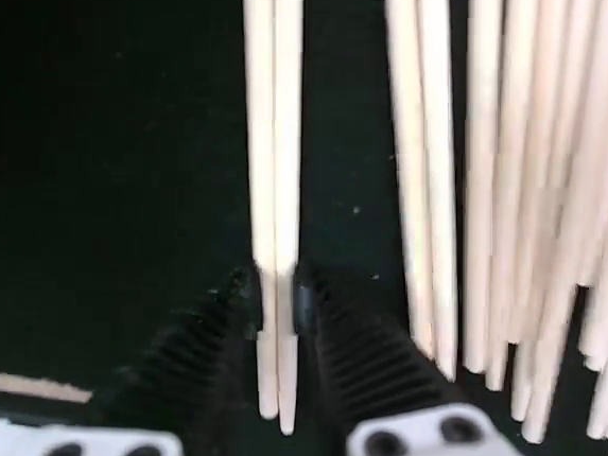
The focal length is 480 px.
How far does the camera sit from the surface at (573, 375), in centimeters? 14.5
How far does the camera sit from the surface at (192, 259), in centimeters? 12.5
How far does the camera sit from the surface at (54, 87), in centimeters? 10.5
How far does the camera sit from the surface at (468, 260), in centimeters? 12.7
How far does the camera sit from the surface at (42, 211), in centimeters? 11.7
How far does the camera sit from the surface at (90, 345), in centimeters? 13.4
